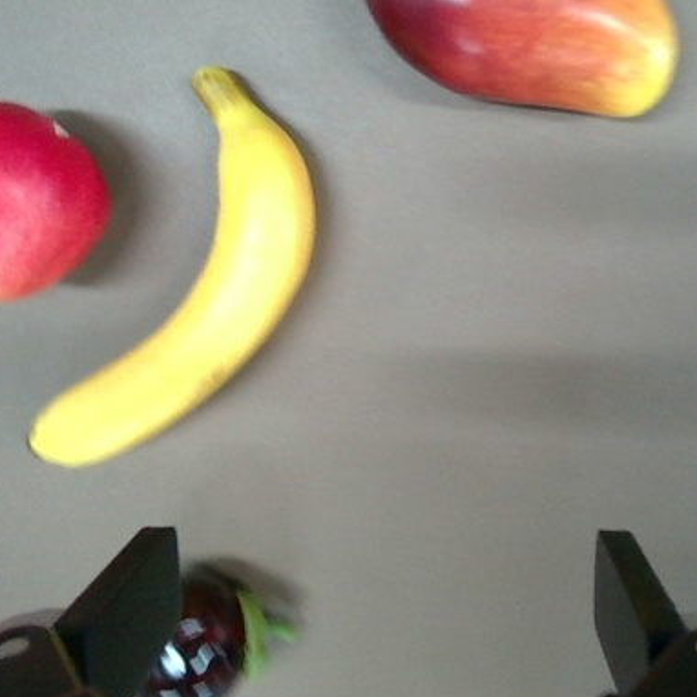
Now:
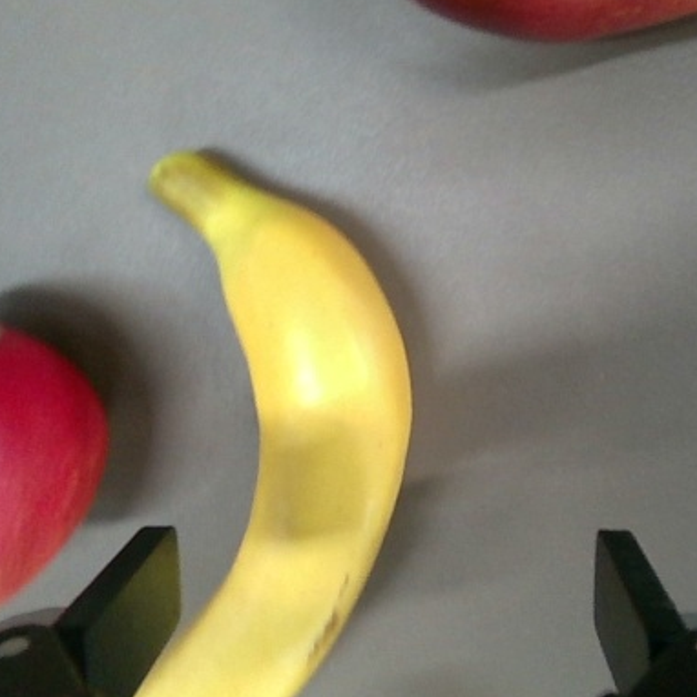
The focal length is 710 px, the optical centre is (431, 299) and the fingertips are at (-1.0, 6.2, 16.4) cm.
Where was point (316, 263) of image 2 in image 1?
[281, 165]
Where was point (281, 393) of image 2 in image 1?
[235, 232]
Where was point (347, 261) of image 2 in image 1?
[299, 171]
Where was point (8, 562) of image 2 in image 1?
[34, 273]
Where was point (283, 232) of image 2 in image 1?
[267, 139]
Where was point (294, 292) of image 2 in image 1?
[262, 178]
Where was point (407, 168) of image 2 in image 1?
[351, 129]
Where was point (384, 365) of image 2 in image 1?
[299, 241]
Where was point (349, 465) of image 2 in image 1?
[261, 287]
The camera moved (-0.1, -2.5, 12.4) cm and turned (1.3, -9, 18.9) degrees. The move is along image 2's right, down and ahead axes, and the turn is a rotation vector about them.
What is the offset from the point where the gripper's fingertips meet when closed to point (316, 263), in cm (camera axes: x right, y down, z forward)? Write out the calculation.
Match in image 1: (281, 165)
Lens distortion: small
With the camera's turn undone = (281, 165) rotated by (-1.3, 9, -18.9) degrees = (362, 221)
Shift in x = 362 - 316 = 46 px
Pixels from centre = 362 - 431 = -69 px
Depth = (focal length * move right - pixels from centre * move ahead) / shift = (710 * (-0.1) - (-69) * 12.4) / 46 = (-71 - (-855.6)) / 46 = 784.6 / 46 = 17.1 cm
Right of the camera = (x - centre x) * depth / focal length = (316 - 431) * 17.1 / 710 = -2.8 cm
Down from the camera = (y - centre y) * depth / focal length = (263 - 299) * 17.1 / 710 = -0.9 cm
From the fingertips = (right, down, depth) - fingertips = (-2.8, -0.9, 17.1) - (-1.0, 6.2, 16.4) = (-1.8, -7.1, 0.7) cm
Between the fingers? no
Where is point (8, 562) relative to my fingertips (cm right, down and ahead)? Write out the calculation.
Match in image 1: (34, 273)
Lens distortion: small
With the camera's turn undone = (34, 273) rotated by (-1.3, 9, -18.9) degrees = (182, 394)
Shift in x = 182 - 8 = 174 px
Pixels from centre = 182 - 431 = -249 px
Depth = (focal length * move right - pixels from centre * move ahead) / shift = (710 * (-0.1) - (-249) * 12.4) / 174 = (-71 - (-3087.6)) / 174 = 3016.6 / 174 = 17.3 cm
Right of the camera = (x - centre x) * depth / focal length = (8 - 431) * 17.3 / 710 = -10.3 cm
Down from the camera = (y - centre y) * depth / focal length = (562 - 299) * 17.3 / 710 = 6.4 cm
From the fingertips = (right, down, depth) - fingertips = (-10.3, 6.4, 17.3) - (-1.0, 6.2, 16.4) = (-9.3, 0.2, 0.9) cm
Between the fingers? no
